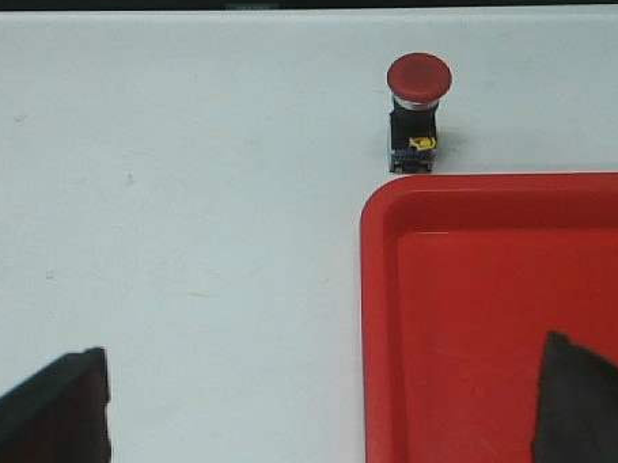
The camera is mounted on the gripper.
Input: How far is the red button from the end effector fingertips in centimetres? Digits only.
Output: 31.2
